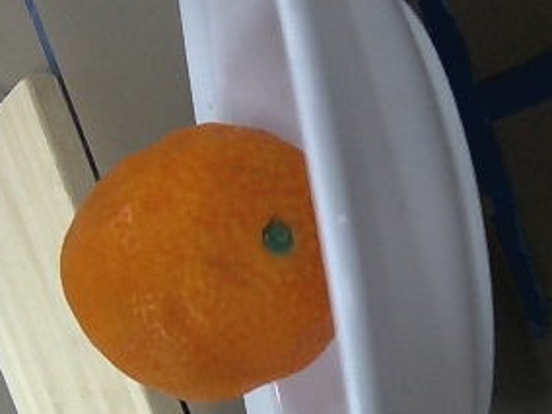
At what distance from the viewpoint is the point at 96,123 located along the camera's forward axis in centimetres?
40.8

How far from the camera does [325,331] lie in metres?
0.176

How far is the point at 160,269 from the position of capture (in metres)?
0.168

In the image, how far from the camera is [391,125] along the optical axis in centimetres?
12.7

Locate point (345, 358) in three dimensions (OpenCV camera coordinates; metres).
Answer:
(0.009, 0.019, 0.114)

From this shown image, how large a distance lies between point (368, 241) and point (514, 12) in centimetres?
10.9

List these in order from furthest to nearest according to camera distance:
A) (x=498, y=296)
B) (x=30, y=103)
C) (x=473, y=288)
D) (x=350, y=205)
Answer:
(x=30, y=103) > (x=498, y=296) > (x=473, y=288) > (x=350, y=205)

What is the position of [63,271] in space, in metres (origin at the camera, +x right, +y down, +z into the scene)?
(-0.044, 0.013, 0.189)

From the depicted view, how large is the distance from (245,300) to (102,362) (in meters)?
0.300

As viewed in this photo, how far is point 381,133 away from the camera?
0.125 m

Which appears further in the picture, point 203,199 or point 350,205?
point 203,199

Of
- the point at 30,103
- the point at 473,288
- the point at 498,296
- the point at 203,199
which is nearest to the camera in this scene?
the point at 473,288

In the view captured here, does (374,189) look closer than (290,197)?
Yes

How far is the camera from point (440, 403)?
0.130 meters

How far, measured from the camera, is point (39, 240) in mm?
469

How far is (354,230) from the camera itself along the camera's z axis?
11.4cm

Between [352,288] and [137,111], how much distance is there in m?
0.272

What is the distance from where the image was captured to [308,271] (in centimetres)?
16.9

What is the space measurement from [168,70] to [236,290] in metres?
0.190

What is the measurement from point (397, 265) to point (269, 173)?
5.8 cm

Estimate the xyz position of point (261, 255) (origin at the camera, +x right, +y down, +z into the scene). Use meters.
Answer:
(-0.003, 0.009, 0.167)

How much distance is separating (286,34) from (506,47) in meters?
0.108

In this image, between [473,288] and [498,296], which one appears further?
[498,296]
